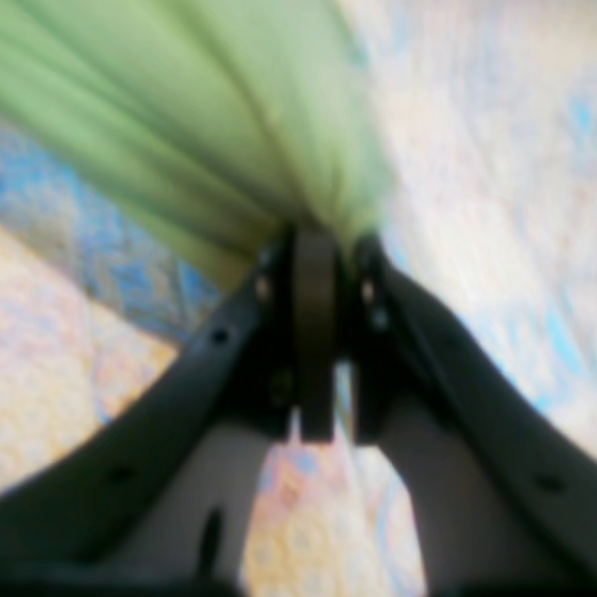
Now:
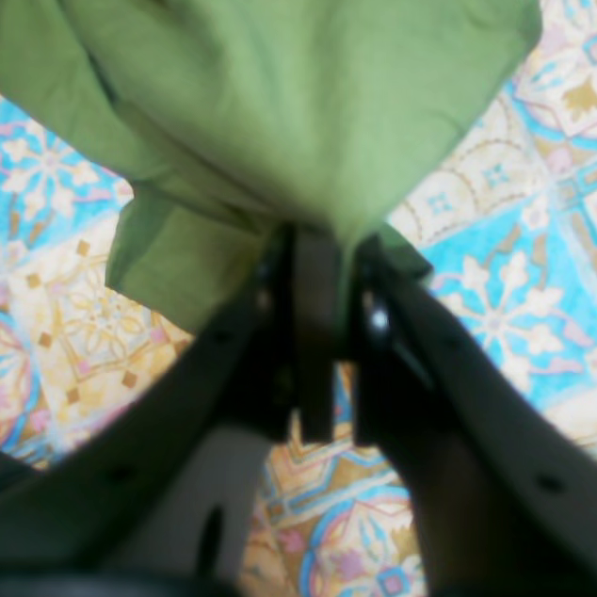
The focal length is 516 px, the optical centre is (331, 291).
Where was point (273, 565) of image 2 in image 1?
out of view
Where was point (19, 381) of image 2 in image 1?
out of view
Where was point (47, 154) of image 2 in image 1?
hidden
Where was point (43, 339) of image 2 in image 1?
out of view
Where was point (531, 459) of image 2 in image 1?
on the gripper
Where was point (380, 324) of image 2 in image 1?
on the gripper
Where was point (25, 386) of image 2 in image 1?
out of view
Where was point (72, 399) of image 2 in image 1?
out of view
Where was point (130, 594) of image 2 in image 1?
on the gripper
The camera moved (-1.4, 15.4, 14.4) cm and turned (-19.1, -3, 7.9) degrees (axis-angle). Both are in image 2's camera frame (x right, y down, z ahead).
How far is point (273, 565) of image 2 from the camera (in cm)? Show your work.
Same point in image 1: out of view, so can't triangulate
Depth ≈ 25.0 cm
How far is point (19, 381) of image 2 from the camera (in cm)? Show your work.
Same point in image 1: out of view, so can't triangulate
Depth ≈ 27.6 cm
